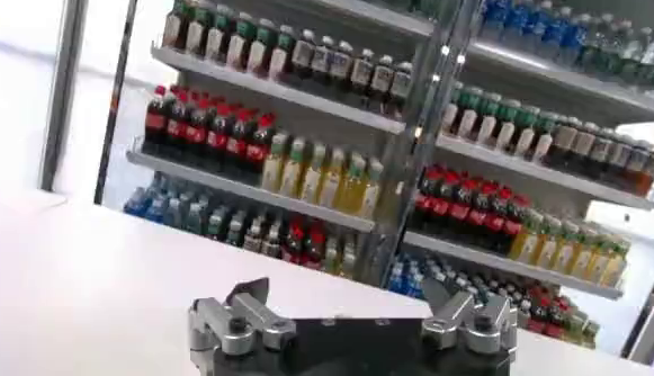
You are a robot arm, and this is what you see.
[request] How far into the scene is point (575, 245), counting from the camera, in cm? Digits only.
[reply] 137.6
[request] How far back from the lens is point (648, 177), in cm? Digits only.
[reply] 138.1
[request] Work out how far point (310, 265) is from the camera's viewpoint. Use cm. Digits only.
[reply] 132.3
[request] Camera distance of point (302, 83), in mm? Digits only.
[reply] 1294
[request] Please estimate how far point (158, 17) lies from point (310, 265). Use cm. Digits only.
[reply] 131.4
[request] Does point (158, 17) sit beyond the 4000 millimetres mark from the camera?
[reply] no
